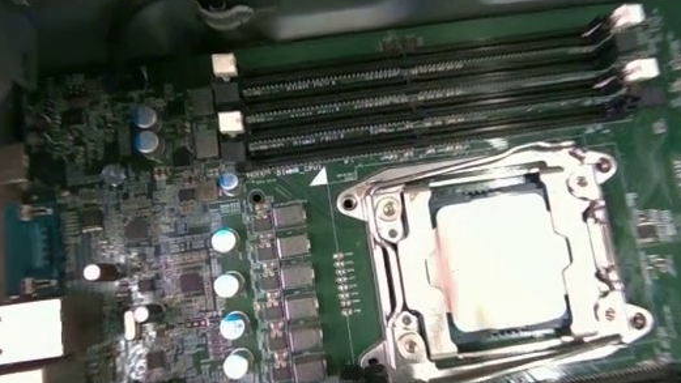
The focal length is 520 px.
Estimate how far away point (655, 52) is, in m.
0.197
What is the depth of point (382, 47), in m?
0.193
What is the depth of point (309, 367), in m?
0.168
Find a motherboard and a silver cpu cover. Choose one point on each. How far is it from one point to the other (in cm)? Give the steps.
Motherboard: pixel (497, 207), depth ≈ 17.7 cm
Silver cpu cover: pixel (499, 283), depth ≈ 17.4 cm
Offset in the image plane ≈ 2.5 cm
Depth offset = 17.7 − 17.4 = 0.3 cm
Total distance = √(offset in the image plane² + depth offset²) = √(2.5² + 0.3²) = 2.5 cm
